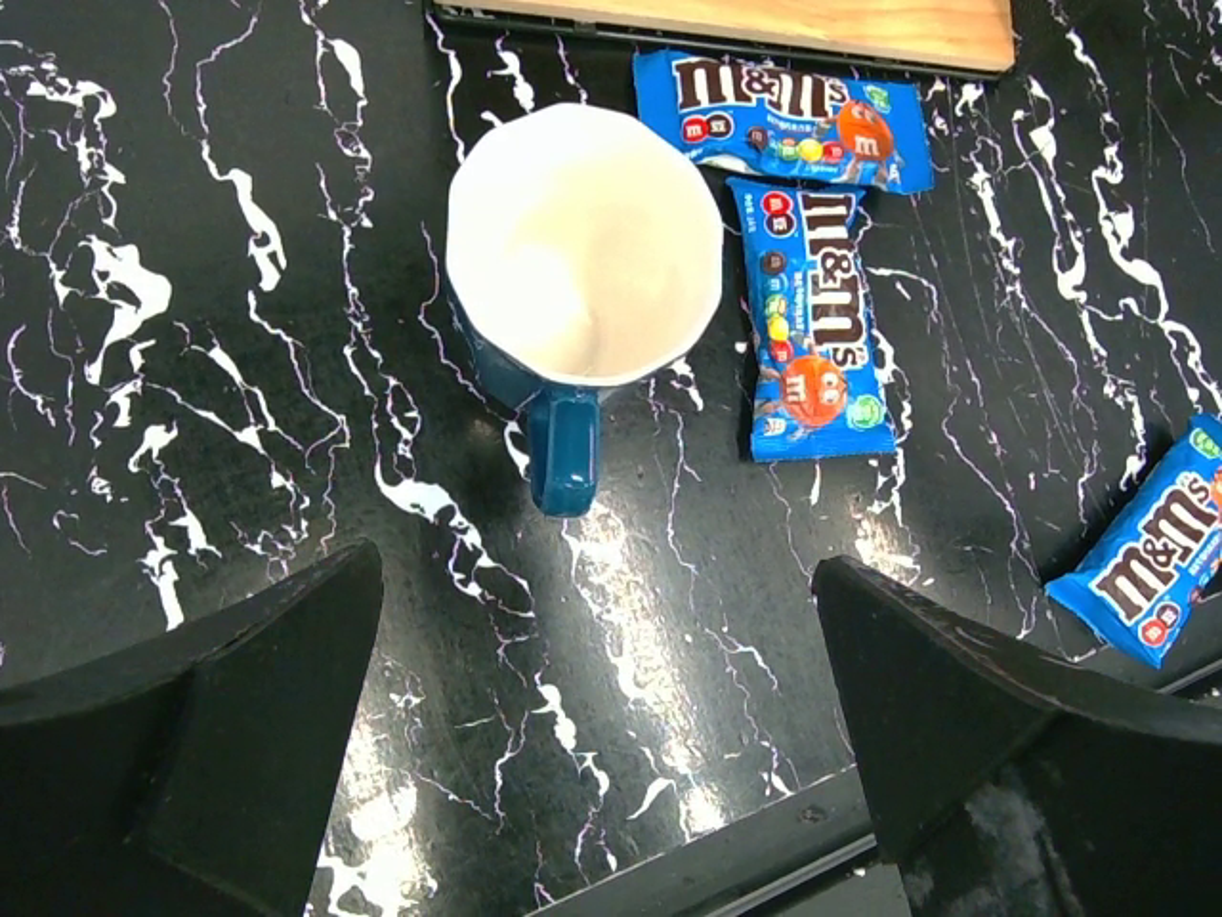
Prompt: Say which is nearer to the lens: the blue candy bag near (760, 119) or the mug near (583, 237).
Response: mug

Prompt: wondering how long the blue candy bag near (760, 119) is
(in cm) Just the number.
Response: 14.0

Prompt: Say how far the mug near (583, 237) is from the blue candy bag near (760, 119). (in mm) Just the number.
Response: 142

